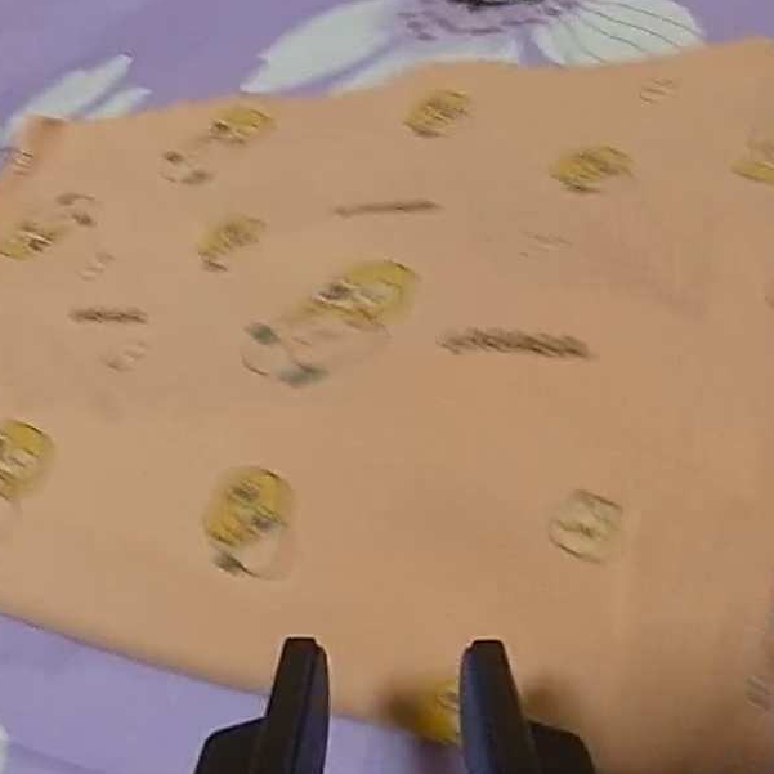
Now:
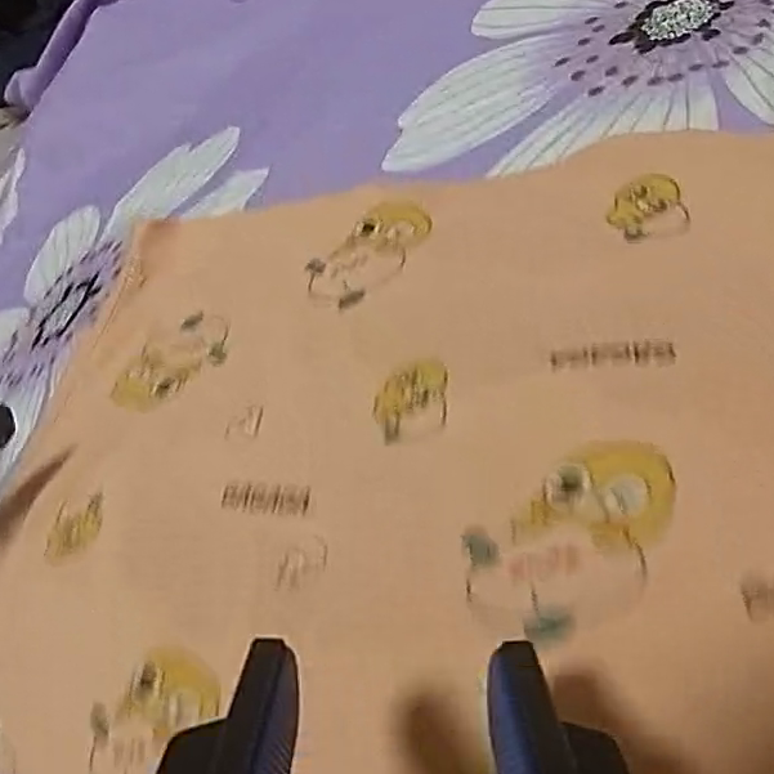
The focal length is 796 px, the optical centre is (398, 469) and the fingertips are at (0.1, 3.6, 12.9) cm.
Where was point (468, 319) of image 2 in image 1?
[284, 189]
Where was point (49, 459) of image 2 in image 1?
out of view
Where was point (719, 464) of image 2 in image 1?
[452, 274]
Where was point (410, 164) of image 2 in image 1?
[264, 87]
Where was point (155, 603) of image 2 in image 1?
[6, 393]
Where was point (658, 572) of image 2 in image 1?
[395, 337]
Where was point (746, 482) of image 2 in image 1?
[470, 285]
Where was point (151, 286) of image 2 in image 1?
[36, 172]
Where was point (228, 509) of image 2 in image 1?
[75, 324]
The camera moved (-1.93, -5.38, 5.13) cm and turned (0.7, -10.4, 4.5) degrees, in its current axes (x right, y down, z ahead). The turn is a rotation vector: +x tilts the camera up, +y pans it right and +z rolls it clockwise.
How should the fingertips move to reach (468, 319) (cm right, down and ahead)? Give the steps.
Same point in image 1: (284, 189)
Lens distortion: too large to triangulate
Depth ≈ 23.1 cm
Right of the camera = (x − centre x) × depth ÷ focal length = (468 − 398) × 23.1 ÷ 796 = 2.0 cm
Down from the camera = (y − centre y) × depth ÷ focal length = (319 − 469) × 23.1 ÷ 796 = -4.4 cm
From the fingertips = (right, down, depth) − fingertips = (2.0, -4.4, 23.1) − (0.1, 3.6, 12.9) = (1.9, -8.0, 10.2) cm
Between the fingers? no
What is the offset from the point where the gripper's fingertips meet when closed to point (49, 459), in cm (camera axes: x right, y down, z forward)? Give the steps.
Same point in image 1: out of view, so can't triangulate
Depth ≈ 29.9 cm
Right of the camera ≈ -14.1 cm
Down from the camera ≈ -0.4 cm
From the fingertips = (right, down, depth) − fingertips = (-14.1, -0.4, 29.9) − (0.1, 3.6, 12.9) = (-14.2, -4.0, 17.0) cm
Between the fingers? no
